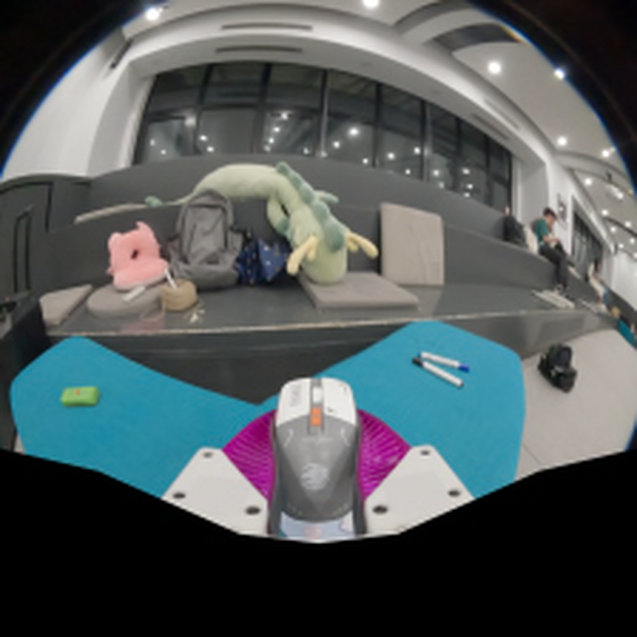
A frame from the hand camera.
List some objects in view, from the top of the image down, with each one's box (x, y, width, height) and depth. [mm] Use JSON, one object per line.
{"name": "green dragon plush toy", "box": [173, 162, 205, 122], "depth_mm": 954}
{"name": "gray backpack", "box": [168, 191, 74, 99], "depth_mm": 949}
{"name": "gray seat cushion", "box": [381, 202, 63, 85], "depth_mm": 1325}
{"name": "black backpack", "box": [503, 216, 26, 31], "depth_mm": 2197}
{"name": "pink plush pillow", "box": [108, 222, 60, 68], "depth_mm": 916}
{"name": "dark blue bag", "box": [259, 239, 31, 43], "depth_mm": 1030}
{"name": "dark blue bag", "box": [236, 242, 28, 42], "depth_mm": 1059}
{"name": "gray seat cushion", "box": [299, 273, 119, 37], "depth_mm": 1011}
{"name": "gray seat cushion", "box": [88, 284, 71, 34], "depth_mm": 695}

